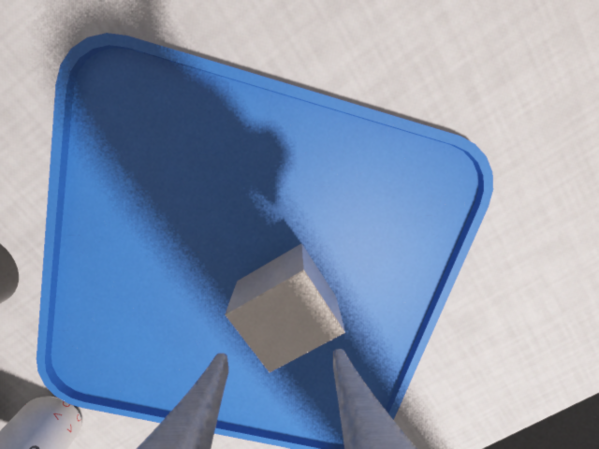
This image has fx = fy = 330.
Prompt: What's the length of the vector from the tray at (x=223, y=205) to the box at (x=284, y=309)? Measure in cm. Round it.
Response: Measured in 3D, the distance from the tray at (x=223, y=205) to the box at (x=284, y=309) is 9 cm.

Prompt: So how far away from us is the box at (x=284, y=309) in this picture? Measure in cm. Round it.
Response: The box at (x=284, y=309) has a depth from the camera of 22 cm.

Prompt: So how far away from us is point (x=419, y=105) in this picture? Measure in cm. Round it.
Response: The camera sees point (x=419, y=105) at a depth of 23 cm.

